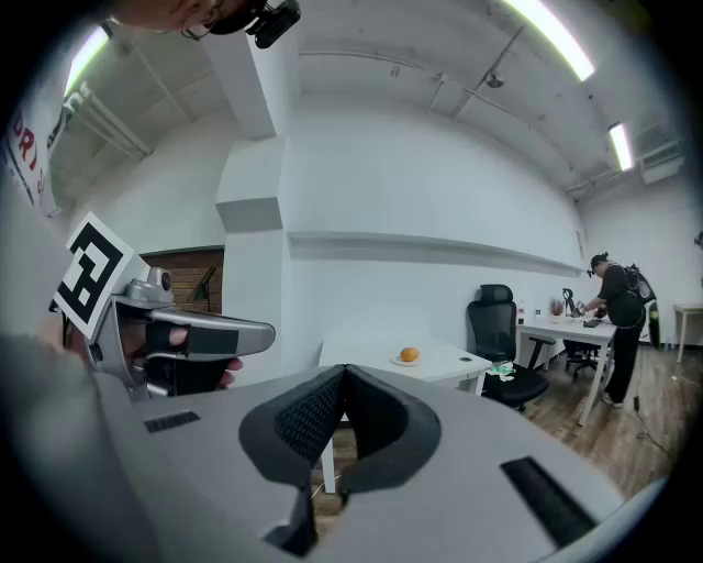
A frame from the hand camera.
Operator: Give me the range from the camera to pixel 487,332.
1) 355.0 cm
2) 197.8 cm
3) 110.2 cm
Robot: 3)
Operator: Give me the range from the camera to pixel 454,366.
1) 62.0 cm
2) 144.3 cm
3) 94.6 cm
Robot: 1)
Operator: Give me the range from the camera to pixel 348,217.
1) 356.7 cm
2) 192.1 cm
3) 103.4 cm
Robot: 3)
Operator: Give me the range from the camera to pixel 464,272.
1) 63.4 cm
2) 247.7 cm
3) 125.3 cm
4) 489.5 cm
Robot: 3)
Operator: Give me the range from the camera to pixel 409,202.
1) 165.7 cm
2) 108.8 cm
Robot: 2)
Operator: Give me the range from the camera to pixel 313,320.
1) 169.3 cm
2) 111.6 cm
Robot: 2)
